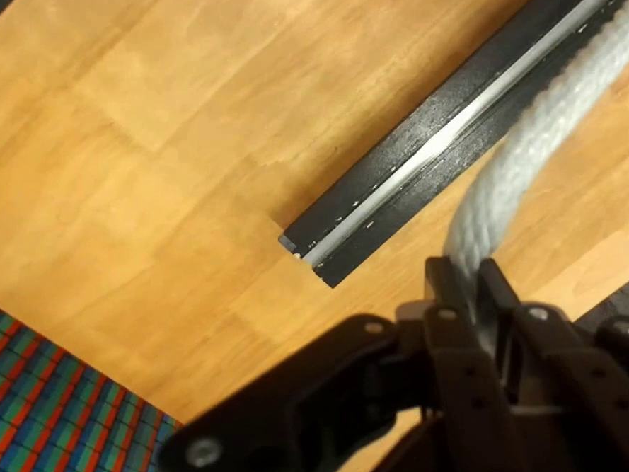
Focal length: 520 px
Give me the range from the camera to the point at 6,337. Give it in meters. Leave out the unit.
0.574
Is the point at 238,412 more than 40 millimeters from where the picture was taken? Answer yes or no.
yes
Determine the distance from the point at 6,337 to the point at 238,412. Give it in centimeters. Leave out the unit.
57.2
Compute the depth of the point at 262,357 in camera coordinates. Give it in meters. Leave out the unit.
0.571
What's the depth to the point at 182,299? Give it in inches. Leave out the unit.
21.1
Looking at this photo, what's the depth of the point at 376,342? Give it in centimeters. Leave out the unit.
11.3
